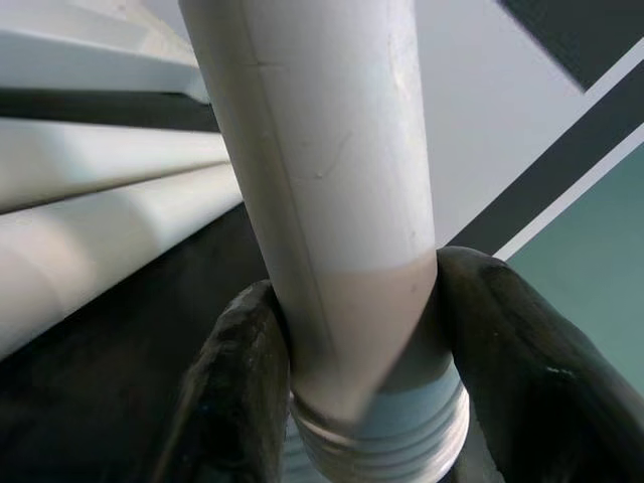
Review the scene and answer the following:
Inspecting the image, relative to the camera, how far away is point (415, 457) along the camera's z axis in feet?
0.275

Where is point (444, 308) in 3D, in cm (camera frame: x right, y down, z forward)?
(2.5, 1.4, 8.2)

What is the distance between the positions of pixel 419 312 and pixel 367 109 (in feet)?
0.129

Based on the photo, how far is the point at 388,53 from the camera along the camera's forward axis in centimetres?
6.4

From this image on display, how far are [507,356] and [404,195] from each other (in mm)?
30

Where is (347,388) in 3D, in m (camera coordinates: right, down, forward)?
(0.005, 0.031, 0.082)

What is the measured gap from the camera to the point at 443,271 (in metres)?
0.082

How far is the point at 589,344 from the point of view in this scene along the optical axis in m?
0.060

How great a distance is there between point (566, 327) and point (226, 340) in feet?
0.176

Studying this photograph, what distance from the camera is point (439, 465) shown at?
3.43 inches

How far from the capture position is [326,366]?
8.2 cm

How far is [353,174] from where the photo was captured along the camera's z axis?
0.066 meters

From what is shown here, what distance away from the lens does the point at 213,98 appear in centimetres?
6.8

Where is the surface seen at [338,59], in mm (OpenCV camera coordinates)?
(2, -27, 61)

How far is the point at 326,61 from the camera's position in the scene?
61mm

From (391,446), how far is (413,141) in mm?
61

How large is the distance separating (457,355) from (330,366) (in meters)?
0.025
